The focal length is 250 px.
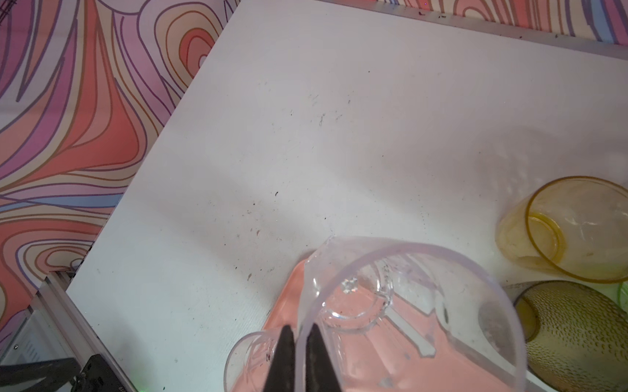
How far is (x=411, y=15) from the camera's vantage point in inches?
17.08

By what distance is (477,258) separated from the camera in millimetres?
311

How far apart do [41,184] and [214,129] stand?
315 millimetres

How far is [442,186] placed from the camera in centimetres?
34.1

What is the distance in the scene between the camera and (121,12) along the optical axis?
1.356 feet

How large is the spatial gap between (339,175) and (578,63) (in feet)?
1.097

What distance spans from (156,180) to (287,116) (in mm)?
282

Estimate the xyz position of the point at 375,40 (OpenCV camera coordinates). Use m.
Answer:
(0.102, -0.246, 0.427)

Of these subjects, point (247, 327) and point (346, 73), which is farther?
point (346, 73)

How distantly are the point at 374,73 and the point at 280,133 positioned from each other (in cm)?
17.7

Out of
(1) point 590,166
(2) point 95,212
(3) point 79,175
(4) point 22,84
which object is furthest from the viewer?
(2) point 95,212

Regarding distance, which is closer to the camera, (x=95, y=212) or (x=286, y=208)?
(x=286, y=208)

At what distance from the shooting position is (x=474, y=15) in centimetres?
41.0

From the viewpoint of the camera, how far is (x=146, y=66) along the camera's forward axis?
47.8 cm

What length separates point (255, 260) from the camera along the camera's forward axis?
0.375 metres

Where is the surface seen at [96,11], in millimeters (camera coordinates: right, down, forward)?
(-360, -284, 387)

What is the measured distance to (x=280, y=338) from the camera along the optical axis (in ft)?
0.259
